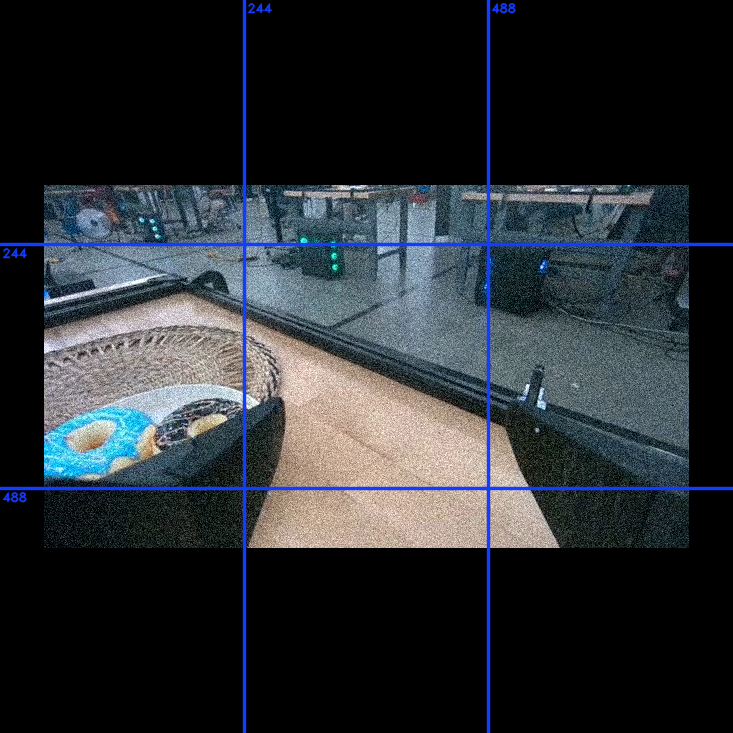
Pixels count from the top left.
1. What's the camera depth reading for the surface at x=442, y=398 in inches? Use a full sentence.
Judging by eye, the surface at x=442, y=398 is 14.1 in from the camera.
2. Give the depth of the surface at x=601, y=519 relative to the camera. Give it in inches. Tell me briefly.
The surface at x=601, y=519 is at a depth of 2.7 in.
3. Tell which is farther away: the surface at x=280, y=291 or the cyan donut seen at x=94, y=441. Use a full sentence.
Measured from the camera, the farther of the surface at x=280, y=291 and the cyan donut seen at x=94, y=441 is the surface at x=280, y=291.
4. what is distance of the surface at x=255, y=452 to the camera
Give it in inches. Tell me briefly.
The scene depth at the surface at x=255, y=452 is 3.4 in.
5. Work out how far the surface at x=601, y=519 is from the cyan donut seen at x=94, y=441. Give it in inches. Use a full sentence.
The actual distance between the surface at x=601, y=519 and the cyan donut seen at x=94, y=441 is close to 13.3 in.
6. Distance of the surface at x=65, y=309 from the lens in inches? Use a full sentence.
Along the camera's viewing axis, the surface at x=65, y=309 is 23.3 in out.
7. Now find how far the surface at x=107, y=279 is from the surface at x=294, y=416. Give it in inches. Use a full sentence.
In the real scene, the surface at x=294, y=416 and the surface at x=107, y=279 are separated by 165.3 in, point to point.
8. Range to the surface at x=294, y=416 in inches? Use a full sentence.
Seen from the camera, the surface at x=294, y=416 lies at a depth of 13.6 in.
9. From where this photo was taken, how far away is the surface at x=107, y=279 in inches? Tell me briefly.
The depth of the surface at x=107, y=279 is 135.5 in.
